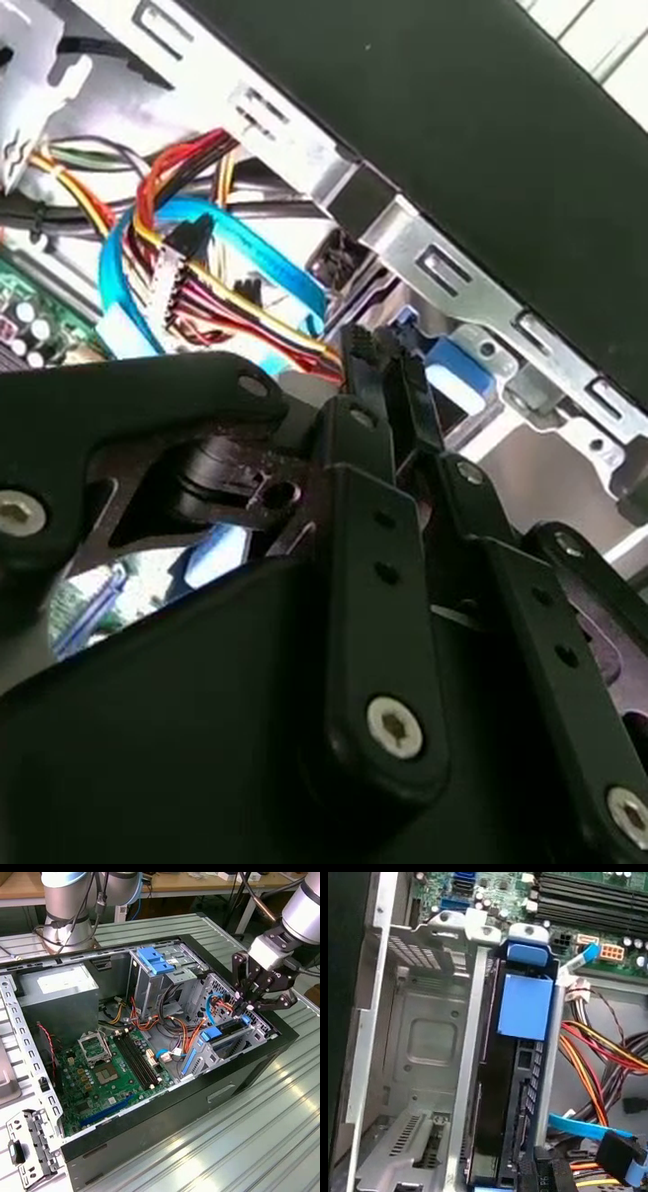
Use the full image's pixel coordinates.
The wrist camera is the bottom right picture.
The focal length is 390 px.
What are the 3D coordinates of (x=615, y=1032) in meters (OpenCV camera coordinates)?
(0.107, 0.000, 0.322)

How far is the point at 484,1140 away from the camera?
172mm

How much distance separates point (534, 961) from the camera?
161 millimetres

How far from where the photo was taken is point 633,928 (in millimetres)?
301

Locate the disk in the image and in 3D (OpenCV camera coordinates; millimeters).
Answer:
(514, 1079), at (12, 21, 172)

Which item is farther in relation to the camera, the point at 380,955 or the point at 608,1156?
the point at 608,1156

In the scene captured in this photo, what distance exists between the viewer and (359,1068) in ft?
0.508

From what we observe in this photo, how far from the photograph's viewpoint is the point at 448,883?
0.300m

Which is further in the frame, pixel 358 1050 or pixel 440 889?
pixel 440 889

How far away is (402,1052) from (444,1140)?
96mm

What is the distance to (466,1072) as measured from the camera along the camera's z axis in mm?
170

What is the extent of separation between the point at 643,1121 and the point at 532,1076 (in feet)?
0.658

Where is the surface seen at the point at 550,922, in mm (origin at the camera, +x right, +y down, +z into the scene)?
(49, -87, 302)

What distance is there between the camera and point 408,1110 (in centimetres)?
31.2

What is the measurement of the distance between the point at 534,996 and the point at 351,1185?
10.5 centimetres

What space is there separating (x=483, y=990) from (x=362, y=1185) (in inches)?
3.84

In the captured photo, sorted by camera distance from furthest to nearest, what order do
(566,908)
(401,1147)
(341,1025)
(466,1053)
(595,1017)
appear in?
(595,1017)
(566,908)
(401,1147)
(466,1053)
(341,1025)

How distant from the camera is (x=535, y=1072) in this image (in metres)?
0.174

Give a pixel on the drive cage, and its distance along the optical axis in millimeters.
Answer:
[419,1070], 319 millimeters
